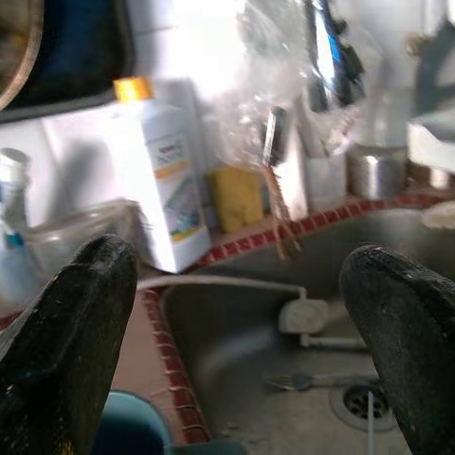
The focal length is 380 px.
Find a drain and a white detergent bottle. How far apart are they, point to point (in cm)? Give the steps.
Drain: pixel (348, 402), depth ≈ 45.0 cm
White detergent bottle: pixel (148, 128), depth ≈ 41.1 cm
Offset in the image plane ≈ 39.1 cm
Depth offset = 45.0 − 41.1 = 3.9 cm
Total distance = √(offset in the image plane² + depth offset²) = √(39.1² + 3.9²) = 39.3 cm
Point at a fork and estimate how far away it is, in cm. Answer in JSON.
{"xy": [298, 383], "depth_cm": 48.2}
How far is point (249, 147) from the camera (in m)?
0.48
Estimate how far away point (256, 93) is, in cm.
44.6
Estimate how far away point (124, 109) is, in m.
0.42
